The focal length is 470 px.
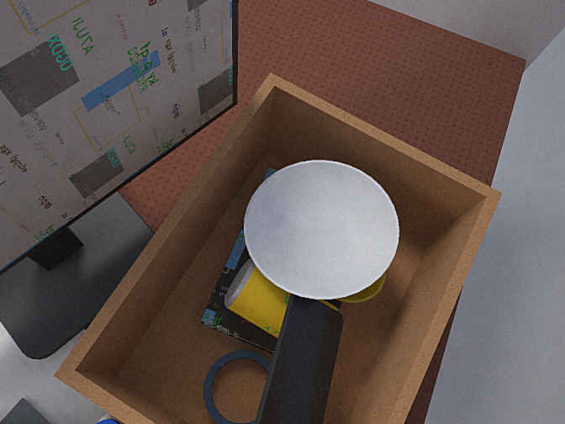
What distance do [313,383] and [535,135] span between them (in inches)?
57.69

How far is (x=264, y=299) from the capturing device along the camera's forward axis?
20.40 inches

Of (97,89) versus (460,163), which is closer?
(97,89)

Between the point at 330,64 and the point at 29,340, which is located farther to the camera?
the point at 330,64

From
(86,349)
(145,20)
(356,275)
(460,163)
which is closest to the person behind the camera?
(145,20)

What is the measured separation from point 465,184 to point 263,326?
0.909 feet

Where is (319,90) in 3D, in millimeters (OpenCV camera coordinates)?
(59, -198, 773)

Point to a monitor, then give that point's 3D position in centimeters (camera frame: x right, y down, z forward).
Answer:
(34, 150), at (-21.8, -5.4, 40.8)

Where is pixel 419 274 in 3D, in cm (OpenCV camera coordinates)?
(18.2, 8.3, 63.4)

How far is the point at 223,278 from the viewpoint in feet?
1.992

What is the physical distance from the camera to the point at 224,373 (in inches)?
23.57

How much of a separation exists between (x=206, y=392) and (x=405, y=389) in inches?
9.54

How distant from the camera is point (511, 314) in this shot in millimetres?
1394

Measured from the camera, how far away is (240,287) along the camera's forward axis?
515mm

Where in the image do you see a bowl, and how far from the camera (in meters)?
(321, 230), 0.574 meters

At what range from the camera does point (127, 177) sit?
0.560 m

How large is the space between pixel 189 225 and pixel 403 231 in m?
0.323

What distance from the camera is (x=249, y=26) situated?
0.807 m

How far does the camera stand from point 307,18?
2.707ft
